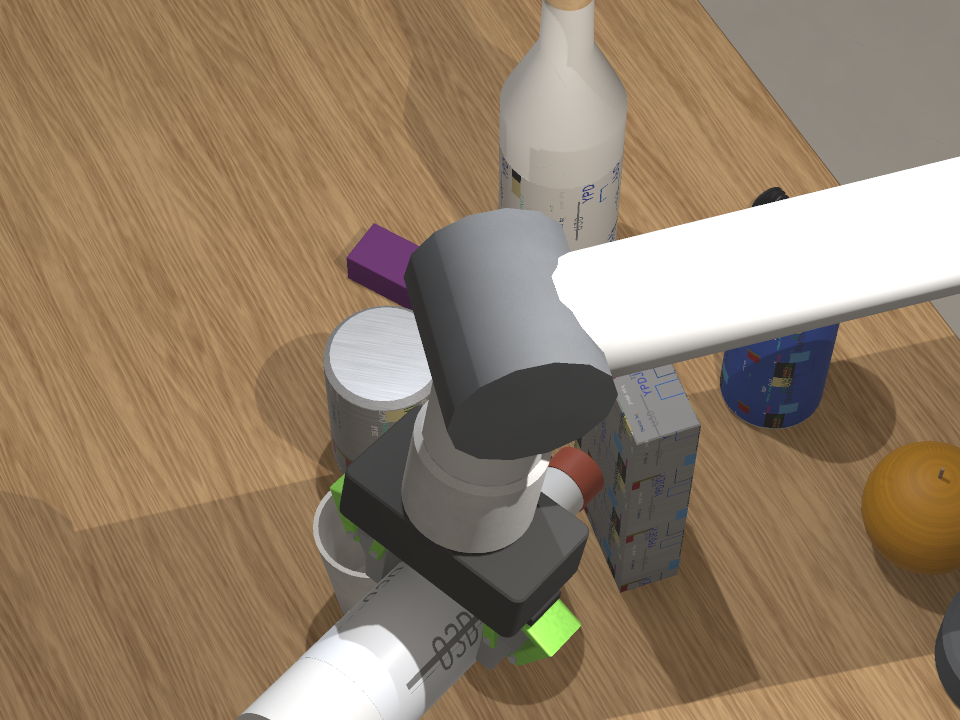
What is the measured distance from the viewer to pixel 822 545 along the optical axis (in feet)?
4.621

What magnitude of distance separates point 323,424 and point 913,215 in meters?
0.610

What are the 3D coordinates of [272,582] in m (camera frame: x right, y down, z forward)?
(-0.127, 0.136, 1.395)

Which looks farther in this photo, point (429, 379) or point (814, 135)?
point (814, 135)

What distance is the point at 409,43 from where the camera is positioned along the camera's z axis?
5.329ft

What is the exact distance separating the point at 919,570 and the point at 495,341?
0.542 metres

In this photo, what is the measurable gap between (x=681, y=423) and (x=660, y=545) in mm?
132

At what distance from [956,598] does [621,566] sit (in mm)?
199

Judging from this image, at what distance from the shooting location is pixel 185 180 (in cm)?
155.9

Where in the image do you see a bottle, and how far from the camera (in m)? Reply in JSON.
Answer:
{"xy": [402, 636], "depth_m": 1.066}

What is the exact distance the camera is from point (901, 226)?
0.919 metres

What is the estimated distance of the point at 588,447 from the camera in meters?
1.358

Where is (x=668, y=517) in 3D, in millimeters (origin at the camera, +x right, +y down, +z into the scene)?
(110, 92, 1327)

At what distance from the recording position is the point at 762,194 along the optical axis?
1.506 meters

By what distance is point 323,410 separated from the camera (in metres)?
1.461

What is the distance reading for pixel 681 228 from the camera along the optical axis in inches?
36.86

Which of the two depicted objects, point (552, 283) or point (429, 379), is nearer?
point (552, 283)

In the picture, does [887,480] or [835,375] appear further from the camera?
[835,375]
